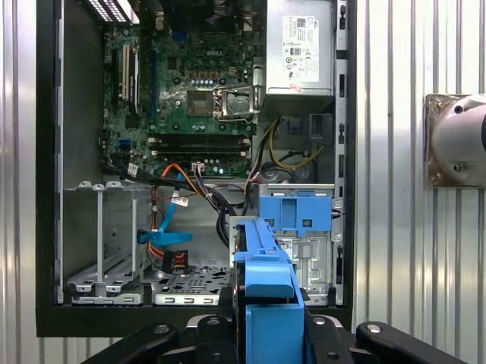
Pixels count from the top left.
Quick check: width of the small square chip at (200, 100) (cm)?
4.1 cm
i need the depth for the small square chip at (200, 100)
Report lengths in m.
0.489 m
